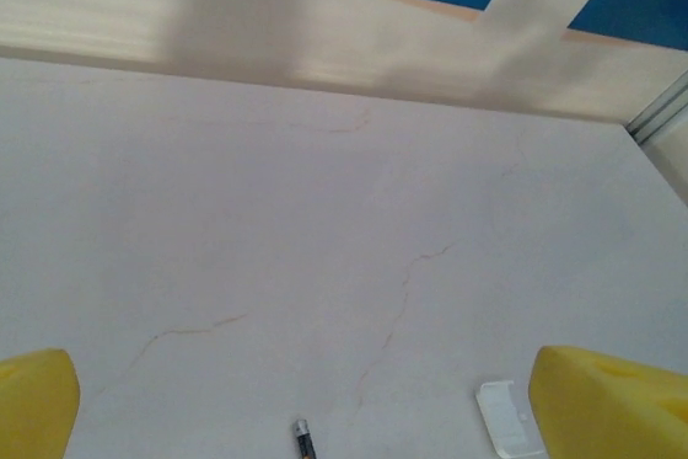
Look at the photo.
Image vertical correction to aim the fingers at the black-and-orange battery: down
